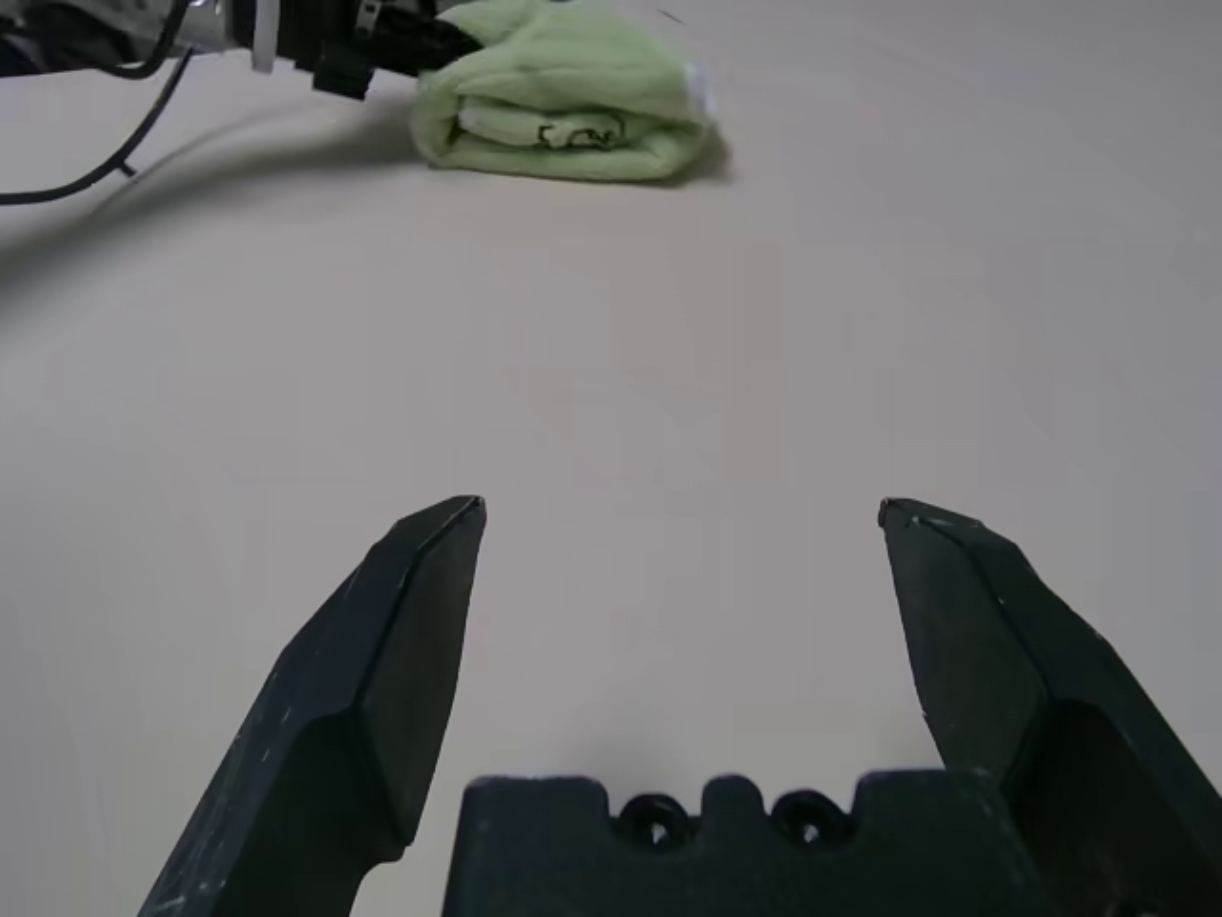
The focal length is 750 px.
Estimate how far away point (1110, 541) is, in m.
0.22
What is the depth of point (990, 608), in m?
0.09
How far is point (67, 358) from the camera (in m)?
0.28
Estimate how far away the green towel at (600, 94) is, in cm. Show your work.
Actual size: about 14.4 cm
Edge pixels: (424, 76), (709, 106)
Size in pixels = sqrt((709 - 424)^2 + (106 - 76)^2) = 287 px
Depth = focal length * actual size / size in pixels = 750 * 14.4 / 287 = 37.6 cm
